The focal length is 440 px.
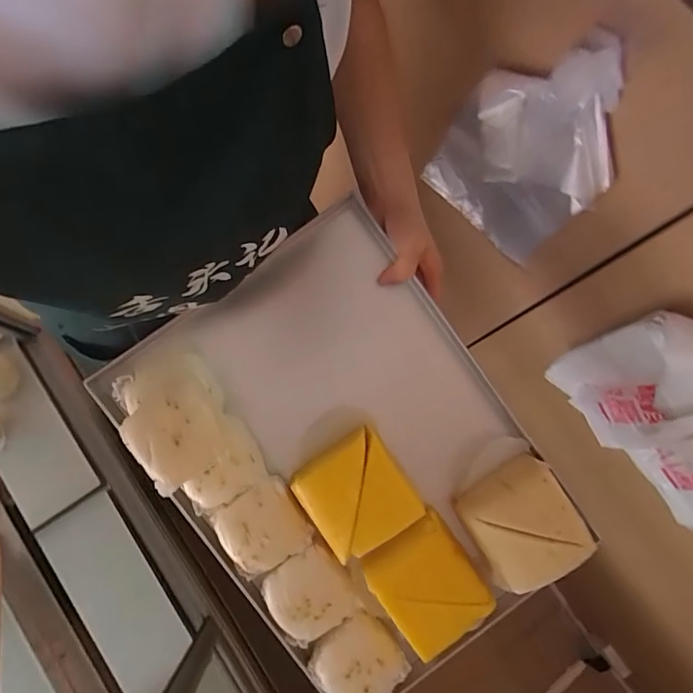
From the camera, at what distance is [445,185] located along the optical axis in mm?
596

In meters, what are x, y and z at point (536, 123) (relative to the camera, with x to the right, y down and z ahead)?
(0.191, -0.225, 0.447)

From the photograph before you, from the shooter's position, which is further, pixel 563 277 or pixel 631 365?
pixel 563 277

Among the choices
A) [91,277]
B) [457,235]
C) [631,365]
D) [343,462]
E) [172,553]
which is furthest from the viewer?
[172,553]

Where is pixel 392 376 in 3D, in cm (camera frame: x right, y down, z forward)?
(5.9, 3.8, 56.2)

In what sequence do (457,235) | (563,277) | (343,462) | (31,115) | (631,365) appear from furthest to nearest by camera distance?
(457,235), (563,277), (631,365), (343,462), (31,115)

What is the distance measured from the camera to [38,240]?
0.24 meters

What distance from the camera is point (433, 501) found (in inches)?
20.13

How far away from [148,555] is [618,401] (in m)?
0.82

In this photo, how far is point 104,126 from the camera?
0.22m

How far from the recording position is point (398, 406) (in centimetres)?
55.6

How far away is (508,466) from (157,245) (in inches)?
15.51

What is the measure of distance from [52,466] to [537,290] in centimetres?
88.2

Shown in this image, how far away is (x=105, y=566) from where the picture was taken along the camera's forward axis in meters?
0.77

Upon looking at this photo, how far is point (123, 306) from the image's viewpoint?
0.32 metres

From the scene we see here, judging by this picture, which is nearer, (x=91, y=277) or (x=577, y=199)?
(x=91, y=277)

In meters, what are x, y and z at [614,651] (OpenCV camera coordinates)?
(0.746, 0.850, 1.238)

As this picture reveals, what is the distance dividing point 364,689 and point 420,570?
0.460 ft

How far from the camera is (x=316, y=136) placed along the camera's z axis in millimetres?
322

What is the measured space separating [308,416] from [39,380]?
609 millimetres

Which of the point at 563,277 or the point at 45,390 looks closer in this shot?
the point at 563,277

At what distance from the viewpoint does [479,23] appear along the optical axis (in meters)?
0.49

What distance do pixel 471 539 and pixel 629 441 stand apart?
0.27 meters
